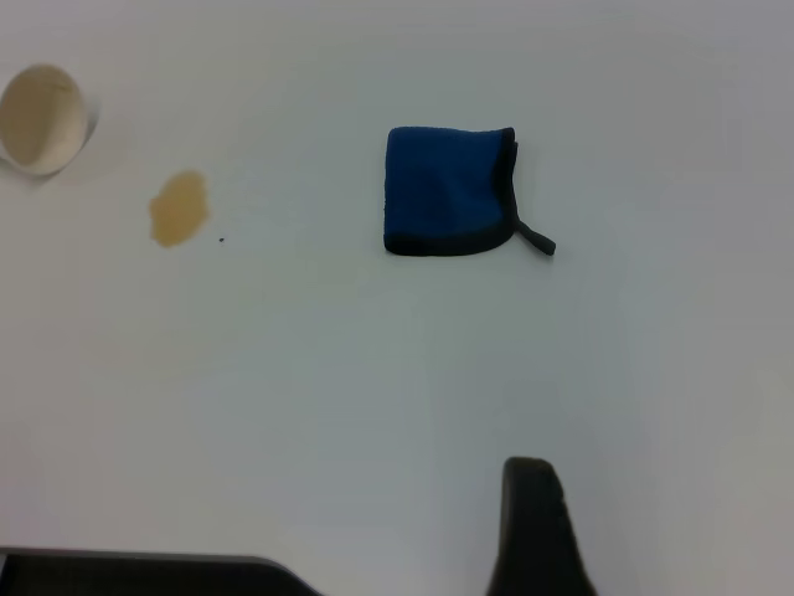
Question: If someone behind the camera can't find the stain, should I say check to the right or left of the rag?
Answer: Left.

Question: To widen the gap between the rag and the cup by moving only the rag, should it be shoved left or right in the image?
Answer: Right.

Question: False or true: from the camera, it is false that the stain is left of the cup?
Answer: True.

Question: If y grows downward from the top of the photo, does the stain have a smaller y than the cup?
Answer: No.

